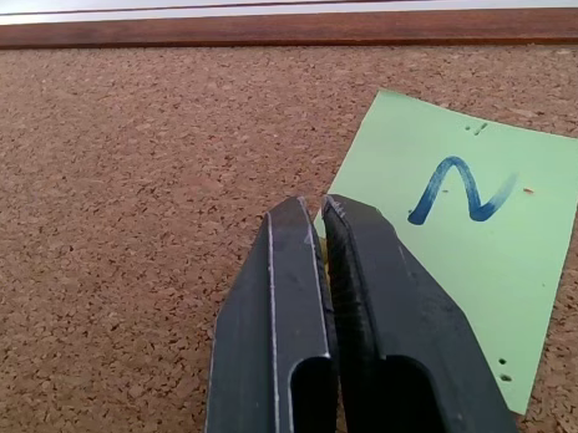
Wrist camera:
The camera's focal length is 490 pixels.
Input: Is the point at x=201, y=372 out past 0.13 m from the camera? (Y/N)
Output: N
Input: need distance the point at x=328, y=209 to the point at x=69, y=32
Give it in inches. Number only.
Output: 6.4
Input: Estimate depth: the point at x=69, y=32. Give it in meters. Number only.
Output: 0.201
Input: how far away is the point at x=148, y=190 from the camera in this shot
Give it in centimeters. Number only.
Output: 13.5
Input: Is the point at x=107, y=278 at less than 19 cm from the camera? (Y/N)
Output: Y
